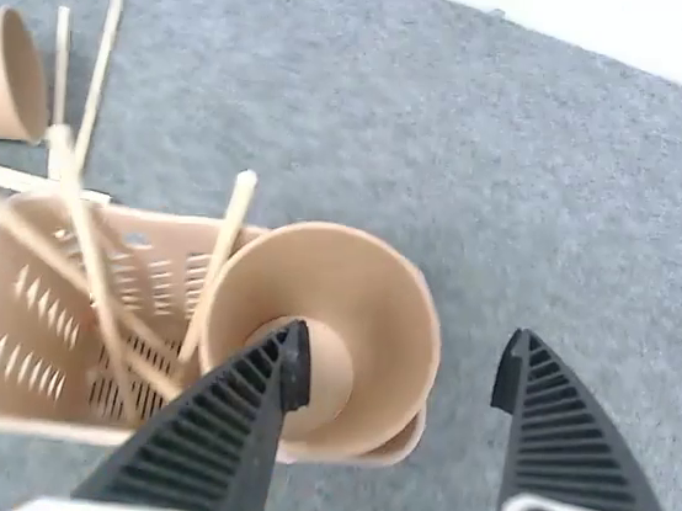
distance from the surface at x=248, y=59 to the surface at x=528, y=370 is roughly thirty-seven centimetres
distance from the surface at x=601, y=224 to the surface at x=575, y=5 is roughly nineteen centimetres
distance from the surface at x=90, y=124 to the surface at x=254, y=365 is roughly thirty-one centimetres
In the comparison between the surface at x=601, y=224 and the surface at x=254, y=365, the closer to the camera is the surface at x=254, y=365.
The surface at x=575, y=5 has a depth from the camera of forty-seven centimetres.
